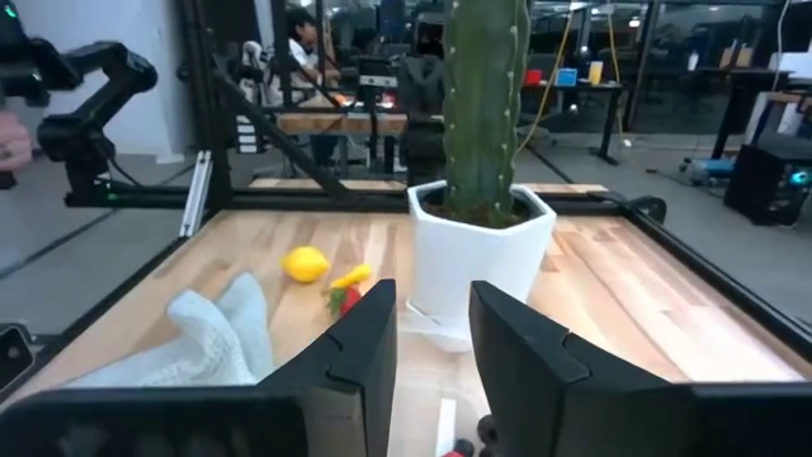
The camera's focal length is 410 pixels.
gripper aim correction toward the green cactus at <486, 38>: 2.1 in right, then 3.2 in up
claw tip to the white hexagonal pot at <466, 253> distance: 10.0 in
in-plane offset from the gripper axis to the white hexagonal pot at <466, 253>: 1.7 in right, then 3.6 in down
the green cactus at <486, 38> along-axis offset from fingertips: 10.2 in
